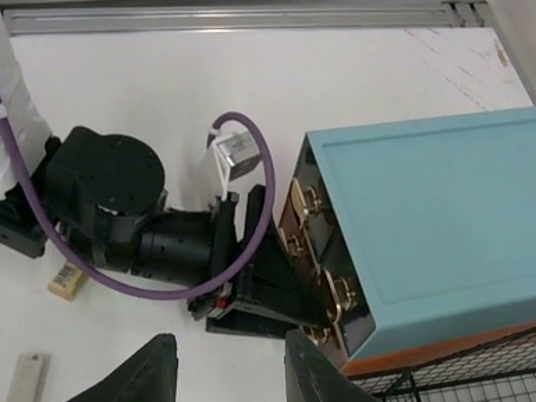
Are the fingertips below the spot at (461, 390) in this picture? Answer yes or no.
No
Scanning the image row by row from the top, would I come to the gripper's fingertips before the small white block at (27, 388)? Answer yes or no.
Yes
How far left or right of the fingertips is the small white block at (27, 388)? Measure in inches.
Left by 6.9in
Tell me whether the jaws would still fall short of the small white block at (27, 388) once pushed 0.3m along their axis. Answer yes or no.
No
